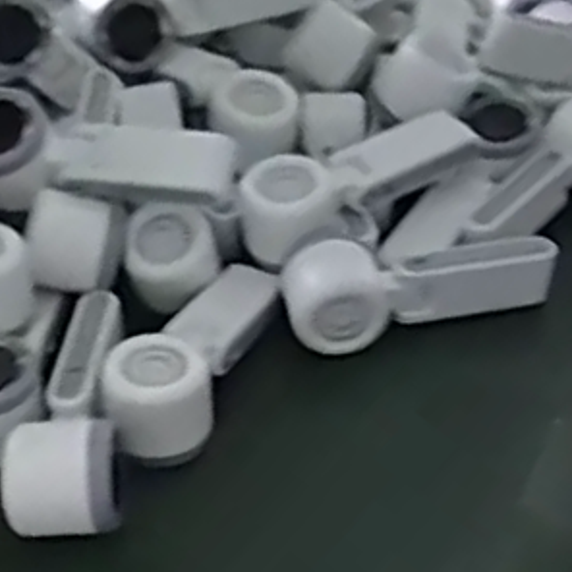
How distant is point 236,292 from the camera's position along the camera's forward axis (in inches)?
27.60

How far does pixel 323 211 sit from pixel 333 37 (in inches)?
7.36

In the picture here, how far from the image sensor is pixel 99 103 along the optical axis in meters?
0.786

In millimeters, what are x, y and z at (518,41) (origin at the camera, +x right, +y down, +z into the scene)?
(160, -167, 806)

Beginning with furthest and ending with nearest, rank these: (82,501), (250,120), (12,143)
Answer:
(250,120) → (12,143) → (82,501)

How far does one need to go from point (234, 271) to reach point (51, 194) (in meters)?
0.121

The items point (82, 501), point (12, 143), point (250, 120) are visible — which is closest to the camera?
point (82, 501)

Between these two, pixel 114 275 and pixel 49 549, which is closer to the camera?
pixel 49 549

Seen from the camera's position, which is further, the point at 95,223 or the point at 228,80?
the point at 228,80

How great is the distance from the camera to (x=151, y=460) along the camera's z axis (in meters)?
0.618

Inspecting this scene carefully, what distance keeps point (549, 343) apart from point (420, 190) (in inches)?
5.27

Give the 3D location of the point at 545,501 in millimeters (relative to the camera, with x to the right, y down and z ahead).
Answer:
(138, 114, 603)

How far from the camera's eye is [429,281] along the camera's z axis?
2.307ft

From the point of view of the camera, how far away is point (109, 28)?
30.68 inches

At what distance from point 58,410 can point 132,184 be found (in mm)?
149

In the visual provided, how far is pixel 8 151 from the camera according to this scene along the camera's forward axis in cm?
66.5

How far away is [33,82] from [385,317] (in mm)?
291

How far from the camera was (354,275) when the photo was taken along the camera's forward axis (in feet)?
2.307

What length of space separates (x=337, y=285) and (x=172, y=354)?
12.7 cm

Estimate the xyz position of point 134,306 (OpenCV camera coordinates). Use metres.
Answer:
(-0.092, 0.013, 0.704)

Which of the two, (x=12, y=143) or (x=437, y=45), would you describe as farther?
(x=437, y=45)

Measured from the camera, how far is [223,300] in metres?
0.691

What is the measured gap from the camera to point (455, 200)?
2.561ft
